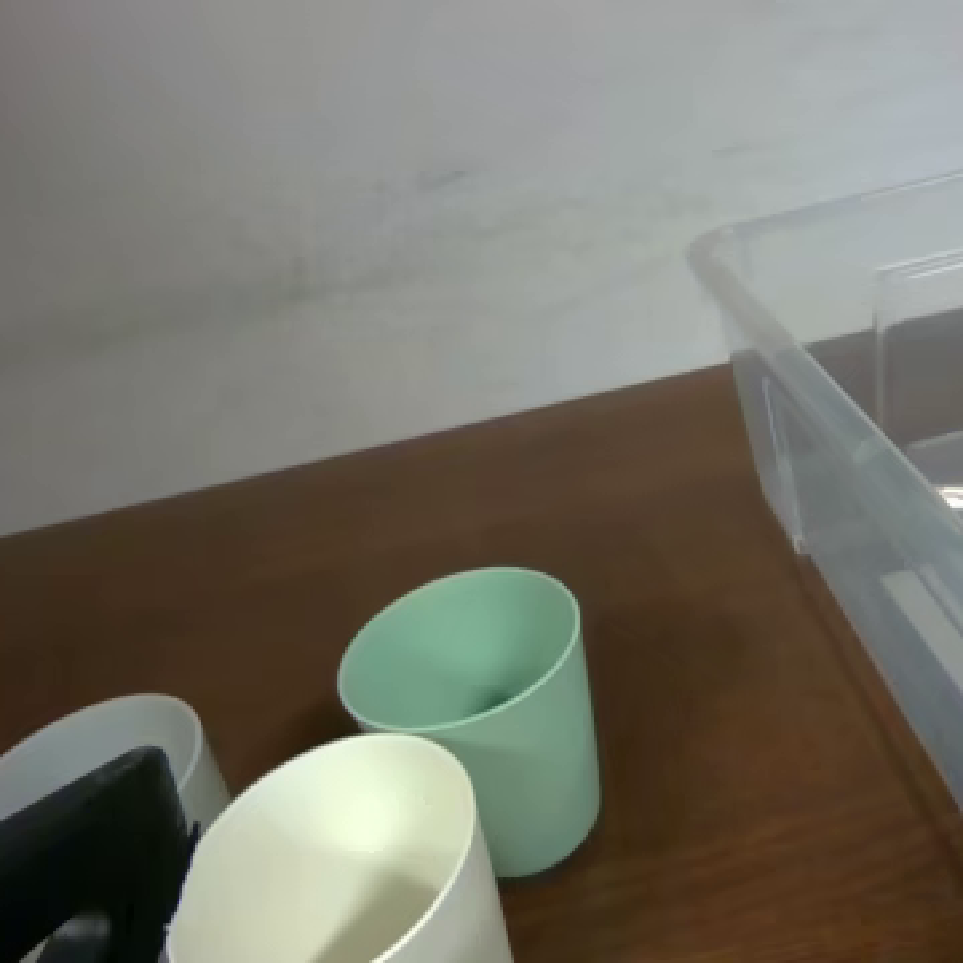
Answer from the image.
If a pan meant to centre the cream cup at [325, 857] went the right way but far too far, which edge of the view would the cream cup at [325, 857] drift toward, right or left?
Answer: right
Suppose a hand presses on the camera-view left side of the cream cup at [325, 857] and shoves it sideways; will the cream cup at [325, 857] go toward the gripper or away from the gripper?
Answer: toward the gripper
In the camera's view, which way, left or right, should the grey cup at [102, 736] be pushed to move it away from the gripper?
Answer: left
